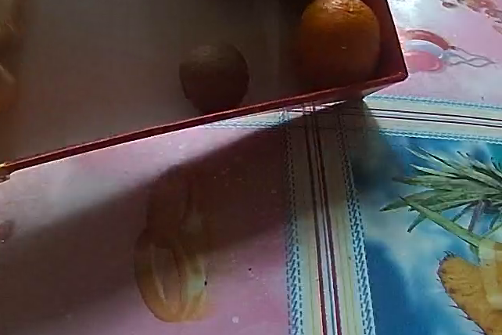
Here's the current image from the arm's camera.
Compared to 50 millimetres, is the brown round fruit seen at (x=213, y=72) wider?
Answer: no
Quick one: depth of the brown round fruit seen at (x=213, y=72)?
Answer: 134 millimetres
